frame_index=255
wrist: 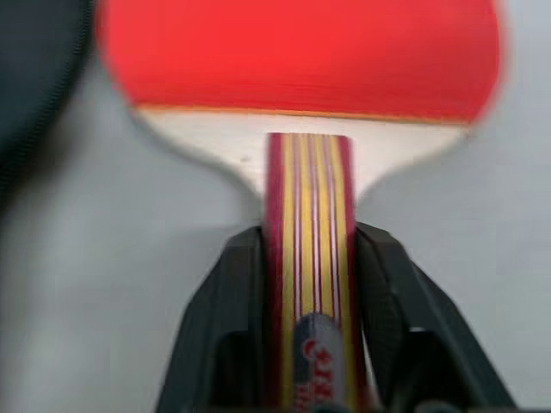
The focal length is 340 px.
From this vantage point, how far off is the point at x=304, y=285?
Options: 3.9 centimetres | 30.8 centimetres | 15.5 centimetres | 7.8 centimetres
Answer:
7.8 centimetres
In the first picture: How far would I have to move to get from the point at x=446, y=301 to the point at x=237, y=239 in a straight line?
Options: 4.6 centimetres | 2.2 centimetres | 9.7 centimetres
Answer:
4.6 centimetres
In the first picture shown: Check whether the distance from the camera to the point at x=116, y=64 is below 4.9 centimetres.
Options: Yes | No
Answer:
No
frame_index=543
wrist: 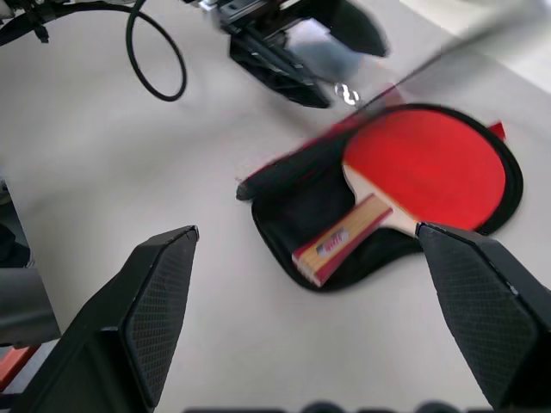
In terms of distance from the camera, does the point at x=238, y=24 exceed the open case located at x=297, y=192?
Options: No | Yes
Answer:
No
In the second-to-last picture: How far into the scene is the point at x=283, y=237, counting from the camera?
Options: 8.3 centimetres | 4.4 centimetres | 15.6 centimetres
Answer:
8.3 centimetres
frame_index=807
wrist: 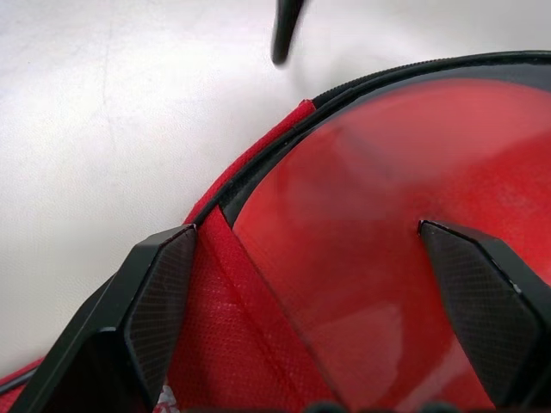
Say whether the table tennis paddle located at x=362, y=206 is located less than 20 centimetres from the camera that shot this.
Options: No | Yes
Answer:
Yes
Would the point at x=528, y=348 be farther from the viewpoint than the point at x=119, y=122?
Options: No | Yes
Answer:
No
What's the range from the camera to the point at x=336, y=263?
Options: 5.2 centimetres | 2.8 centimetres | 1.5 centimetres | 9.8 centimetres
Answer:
9.8 centimetres
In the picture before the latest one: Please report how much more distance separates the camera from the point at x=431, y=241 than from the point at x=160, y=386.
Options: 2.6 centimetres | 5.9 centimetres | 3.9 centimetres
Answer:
2.6 centimetres
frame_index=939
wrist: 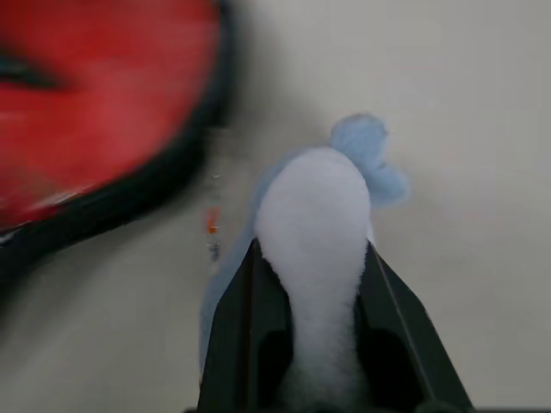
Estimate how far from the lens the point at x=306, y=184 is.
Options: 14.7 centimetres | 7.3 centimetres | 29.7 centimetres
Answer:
7.3 centimetres
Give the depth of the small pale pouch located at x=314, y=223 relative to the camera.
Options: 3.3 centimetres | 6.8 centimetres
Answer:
6.8 centimetres
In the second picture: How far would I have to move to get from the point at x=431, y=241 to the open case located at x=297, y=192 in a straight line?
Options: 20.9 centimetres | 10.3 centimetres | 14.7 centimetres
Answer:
20.9 centimetres
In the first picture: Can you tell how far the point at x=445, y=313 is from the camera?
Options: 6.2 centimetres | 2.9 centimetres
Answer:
6.2 centimetres
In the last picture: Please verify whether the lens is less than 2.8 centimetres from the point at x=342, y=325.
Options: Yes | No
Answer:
No
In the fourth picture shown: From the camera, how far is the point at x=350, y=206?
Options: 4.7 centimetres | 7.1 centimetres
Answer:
7.1 centimetres
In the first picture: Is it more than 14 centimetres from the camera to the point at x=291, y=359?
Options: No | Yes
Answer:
No
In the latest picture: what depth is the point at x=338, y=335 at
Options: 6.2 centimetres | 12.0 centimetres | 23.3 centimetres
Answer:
6.2 centimetres
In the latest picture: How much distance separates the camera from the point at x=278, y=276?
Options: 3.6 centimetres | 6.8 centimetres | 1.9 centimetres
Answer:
6.8 centimetres
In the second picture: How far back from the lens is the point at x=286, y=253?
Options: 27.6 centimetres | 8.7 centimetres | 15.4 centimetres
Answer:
27.6 centimetres
